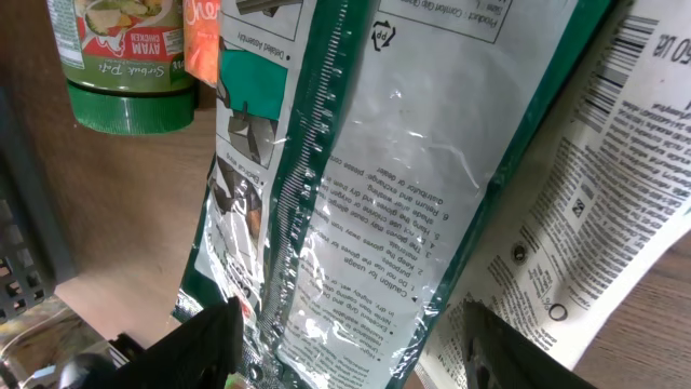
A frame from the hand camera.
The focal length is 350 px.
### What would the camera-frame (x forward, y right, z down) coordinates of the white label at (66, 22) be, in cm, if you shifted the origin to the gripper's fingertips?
(7.2, -13.3, -11.7)

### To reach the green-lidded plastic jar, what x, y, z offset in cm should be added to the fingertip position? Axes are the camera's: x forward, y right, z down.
(7.5, -10.9, -11.2)

